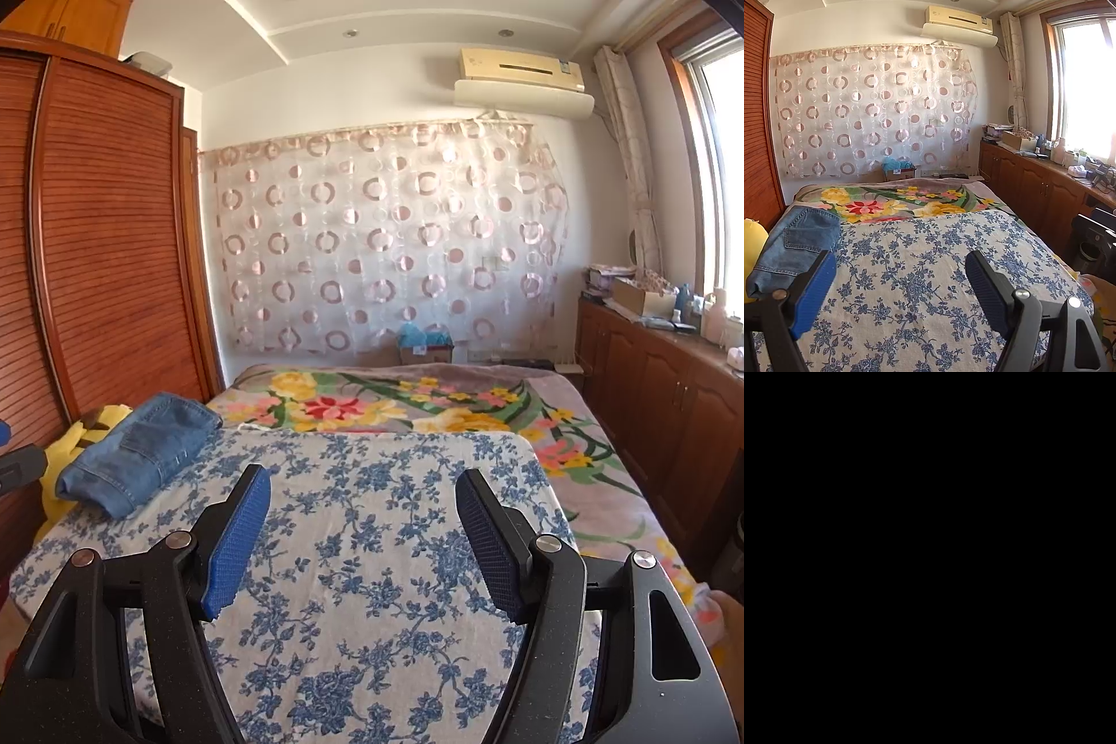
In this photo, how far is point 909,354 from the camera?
216mm

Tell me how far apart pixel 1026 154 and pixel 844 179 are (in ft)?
6.21

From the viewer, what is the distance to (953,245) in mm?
477

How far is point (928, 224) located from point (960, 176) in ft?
5.97

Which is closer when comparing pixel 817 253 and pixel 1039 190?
pixel 817 253

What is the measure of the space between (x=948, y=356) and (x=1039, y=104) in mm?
2291

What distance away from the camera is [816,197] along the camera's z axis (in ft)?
3.94

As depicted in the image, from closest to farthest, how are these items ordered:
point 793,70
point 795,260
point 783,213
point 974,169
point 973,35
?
point 795,260
point 783,213
point 793,70
point 973,35
point 974,169

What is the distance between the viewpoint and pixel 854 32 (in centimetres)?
156.1

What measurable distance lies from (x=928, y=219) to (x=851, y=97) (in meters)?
1.77

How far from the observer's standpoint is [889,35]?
168.0cm

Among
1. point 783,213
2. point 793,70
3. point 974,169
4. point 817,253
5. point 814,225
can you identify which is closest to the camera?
point 817,253

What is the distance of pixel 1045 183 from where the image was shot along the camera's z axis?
1.47 metres

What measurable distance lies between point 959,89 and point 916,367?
2.34 m

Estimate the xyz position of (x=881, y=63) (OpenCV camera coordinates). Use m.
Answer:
(-0.449, -1.283, 1.775)

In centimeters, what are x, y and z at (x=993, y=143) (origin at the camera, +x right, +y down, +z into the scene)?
(73.2, -49.1, 219.5)

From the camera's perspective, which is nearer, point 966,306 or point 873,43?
point 966,306

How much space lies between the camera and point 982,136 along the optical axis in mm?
2378

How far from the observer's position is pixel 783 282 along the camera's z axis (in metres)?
0.24

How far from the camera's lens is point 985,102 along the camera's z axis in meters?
2.24

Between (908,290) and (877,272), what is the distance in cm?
7.8

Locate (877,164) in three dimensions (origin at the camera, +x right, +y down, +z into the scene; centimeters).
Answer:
(-56.5, -24.0, 213.9)

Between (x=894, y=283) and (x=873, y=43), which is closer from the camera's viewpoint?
(x=894, y=283)
